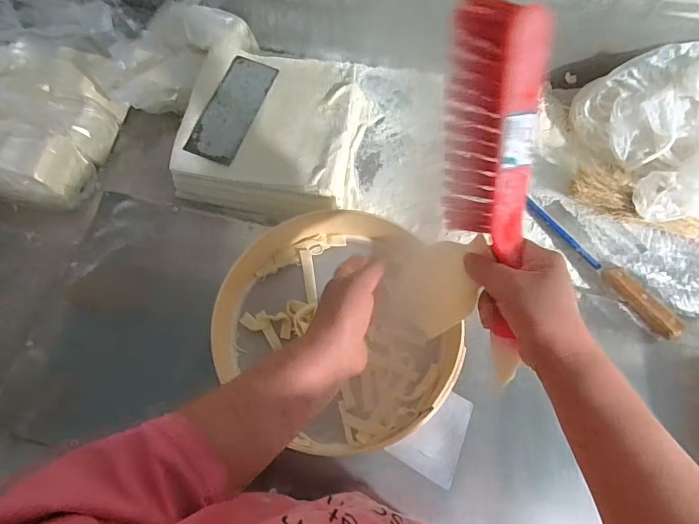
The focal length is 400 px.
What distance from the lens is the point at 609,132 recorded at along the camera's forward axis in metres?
0.653

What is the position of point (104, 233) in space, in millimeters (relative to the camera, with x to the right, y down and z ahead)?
(-357, -42, 588)

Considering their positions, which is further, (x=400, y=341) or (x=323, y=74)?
(x=323, y=74)

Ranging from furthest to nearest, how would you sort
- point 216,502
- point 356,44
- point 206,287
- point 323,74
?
point 356,44 → point 323,74 → point 206,287 → point 216,502

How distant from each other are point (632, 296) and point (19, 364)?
82.8cm

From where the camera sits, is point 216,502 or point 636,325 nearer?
point 216,502

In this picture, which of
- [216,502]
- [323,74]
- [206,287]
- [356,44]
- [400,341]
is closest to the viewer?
[216,502]

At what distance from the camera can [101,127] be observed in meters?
0.646

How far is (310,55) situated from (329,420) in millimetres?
651

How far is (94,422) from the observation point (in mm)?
509

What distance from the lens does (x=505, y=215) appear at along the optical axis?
325mm

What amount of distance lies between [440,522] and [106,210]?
62.5 cm

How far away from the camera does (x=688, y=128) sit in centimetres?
61.8

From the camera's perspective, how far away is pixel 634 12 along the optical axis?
0.601 meters

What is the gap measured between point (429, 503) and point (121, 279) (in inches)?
19.35

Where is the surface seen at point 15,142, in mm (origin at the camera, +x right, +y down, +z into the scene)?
(-469, -168, 569)

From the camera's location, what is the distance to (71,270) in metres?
0.554

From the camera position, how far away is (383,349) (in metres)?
0.530

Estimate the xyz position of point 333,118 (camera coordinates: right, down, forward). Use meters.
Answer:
(-0.024, -0.222, 0.624)

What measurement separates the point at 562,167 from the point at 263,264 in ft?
1.689

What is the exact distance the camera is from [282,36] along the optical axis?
0.748 metres

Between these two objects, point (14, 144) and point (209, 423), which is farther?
point (14, 144)

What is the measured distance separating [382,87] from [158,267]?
1.667 ft
